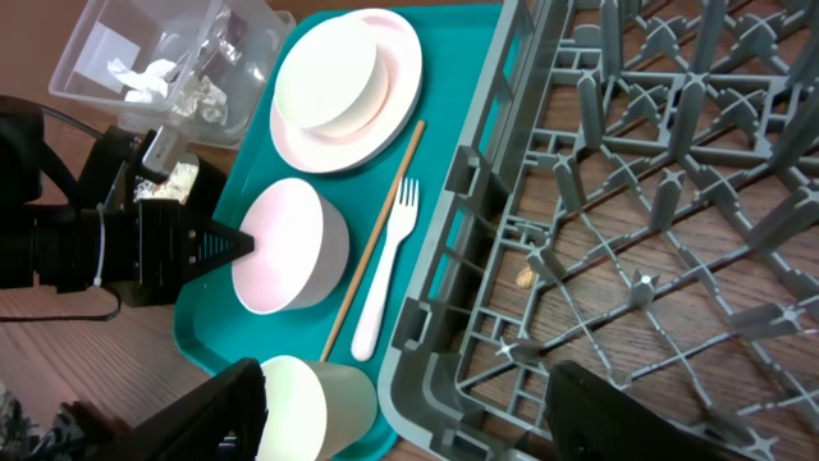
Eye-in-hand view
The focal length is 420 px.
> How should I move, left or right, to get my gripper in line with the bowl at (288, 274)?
That's left.
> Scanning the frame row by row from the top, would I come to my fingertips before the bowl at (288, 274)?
No.
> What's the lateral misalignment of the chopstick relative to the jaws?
Close to 0.013 meters right.
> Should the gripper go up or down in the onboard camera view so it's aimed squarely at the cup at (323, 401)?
Down, in the camera frame.
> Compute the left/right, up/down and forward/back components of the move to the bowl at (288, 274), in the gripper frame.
Move 0.107 meters left, 0.121 meters down and 0.251 meters forward.
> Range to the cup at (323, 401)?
0.263 meters, roughly.
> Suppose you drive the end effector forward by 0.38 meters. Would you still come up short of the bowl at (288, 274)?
No
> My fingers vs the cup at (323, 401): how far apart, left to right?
About 0.053 meters left, I think.
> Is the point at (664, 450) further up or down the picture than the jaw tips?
The point at (664, 450) is further down in the picture.
